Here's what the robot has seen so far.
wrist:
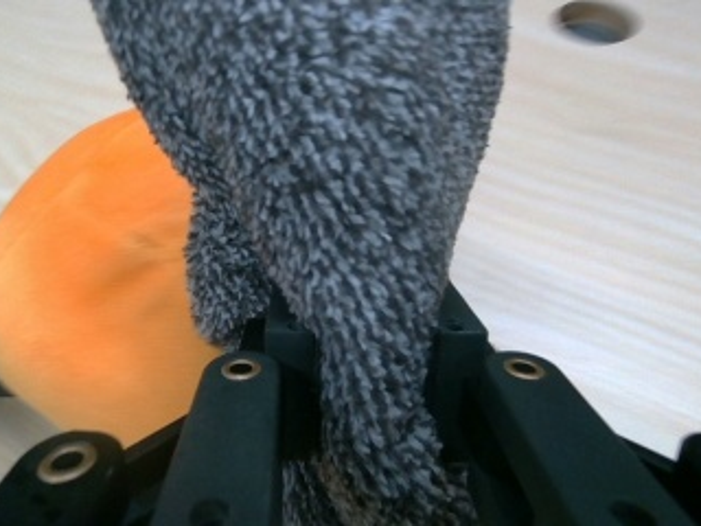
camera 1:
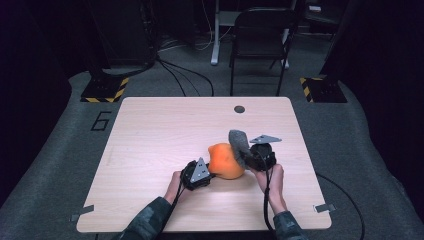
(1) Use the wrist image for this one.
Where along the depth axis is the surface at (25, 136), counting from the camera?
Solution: 10.8 in
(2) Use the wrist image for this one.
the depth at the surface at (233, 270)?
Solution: 3.5 in
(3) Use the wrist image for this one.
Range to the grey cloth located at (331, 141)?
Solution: 2.8 in
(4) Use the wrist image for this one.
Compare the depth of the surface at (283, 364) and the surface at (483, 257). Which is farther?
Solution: the surface at (483, 257)
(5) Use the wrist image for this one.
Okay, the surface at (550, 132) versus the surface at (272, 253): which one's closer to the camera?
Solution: the surface at (272, 253)
